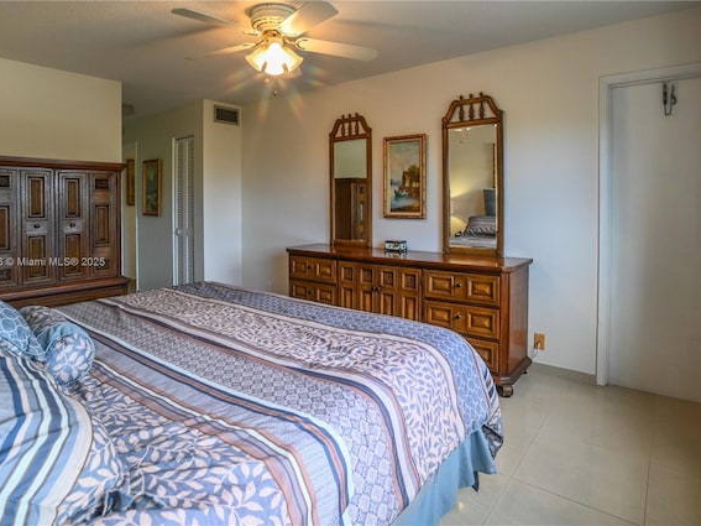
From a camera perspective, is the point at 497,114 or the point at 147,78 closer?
the point at 497,114

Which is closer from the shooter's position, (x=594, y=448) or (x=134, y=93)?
(x=594, y=448)

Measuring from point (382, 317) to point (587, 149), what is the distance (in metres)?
2.02

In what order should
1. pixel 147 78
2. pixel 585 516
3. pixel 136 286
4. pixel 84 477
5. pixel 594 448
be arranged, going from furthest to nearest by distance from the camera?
pixel 136 286 → pixel 147 78 → pixel 594 448 → pixel 585 516 → pixel 84 477

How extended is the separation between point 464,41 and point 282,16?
141 centimetres

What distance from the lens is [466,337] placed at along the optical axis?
10.1ft

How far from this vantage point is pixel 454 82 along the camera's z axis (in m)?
3.63

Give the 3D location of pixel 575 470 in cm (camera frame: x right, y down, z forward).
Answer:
(106, 98, 217)

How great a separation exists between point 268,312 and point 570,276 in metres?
2.19

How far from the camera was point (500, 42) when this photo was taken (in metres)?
3.28

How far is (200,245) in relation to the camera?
5.01 m

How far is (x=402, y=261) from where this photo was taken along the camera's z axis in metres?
3.31

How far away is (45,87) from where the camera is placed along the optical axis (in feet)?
12.5

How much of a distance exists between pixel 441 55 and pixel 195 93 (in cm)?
251

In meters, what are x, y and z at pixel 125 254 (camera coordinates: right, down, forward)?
(-3.13, -0.12, 6.30)

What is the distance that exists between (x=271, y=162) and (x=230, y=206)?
28.4 inches

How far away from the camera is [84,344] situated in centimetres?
139

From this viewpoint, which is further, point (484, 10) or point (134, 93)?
point (134, 93)

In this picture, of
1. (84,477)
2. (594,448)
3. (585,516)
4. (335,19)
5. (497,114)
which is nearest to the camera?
(84,477)

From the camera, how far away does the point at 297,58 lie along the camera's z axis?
265 centimetres

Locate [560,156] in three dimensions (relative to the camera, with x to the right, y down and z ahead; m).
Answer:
(1.46, -0.74, 3.20)

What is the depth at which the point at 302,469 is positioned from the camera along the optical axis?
1.00 meters

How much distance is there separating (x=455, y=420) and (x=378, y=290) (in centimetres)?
185
